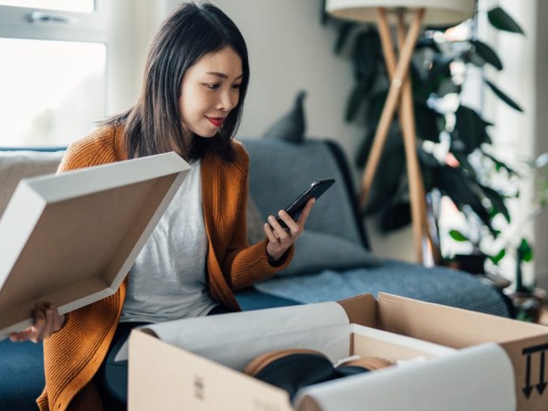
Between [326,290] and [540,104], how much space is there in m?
2.26

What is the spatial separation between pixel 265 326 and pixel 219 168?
2.26ft

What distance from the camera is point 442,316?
3.30ft

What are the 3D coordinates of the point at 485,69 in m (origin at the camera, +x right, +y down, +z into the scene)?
(1.13, -0.72, 3.90)

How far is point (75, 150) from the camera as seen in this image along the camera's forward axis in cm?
139

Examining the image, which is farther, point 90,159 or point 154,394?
point 90,159

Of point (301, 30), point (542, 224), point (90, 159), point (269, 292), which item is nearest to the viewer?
point (90, 159)

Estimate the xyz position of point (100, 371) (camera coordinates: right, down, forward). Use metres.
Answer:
(-0.32, 0.30, 1.34)

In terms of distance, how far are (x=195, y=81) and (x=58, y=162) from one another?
609mm

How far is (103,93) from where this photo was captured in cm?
257

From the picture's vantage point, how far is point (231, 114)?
1.56 m

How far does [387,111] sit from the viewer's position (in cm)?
282

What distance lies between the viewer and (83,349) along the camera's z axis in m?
1.32

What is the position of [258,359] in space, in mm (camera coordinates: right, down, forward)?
(-18, 181, 861)

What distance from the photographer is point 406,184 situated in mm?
3297

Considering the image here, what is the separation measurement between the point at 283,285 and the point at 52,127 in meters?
0.97

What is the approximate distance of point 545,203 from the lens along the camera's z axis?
3.57 meters

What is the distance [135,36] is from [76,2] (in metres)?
0.23

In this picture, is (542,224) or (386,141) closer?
(386,141)

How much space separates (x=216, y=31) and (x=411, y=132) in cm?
148

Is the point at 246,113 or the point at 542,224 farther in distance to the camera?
the point at 542,224

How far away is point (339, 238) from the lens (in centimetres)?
249

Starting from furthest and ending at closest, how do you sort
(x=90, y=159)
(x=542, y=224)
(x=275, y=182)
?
(x=542, y=224) → (x=275, y=182) → (x=90, y=159)
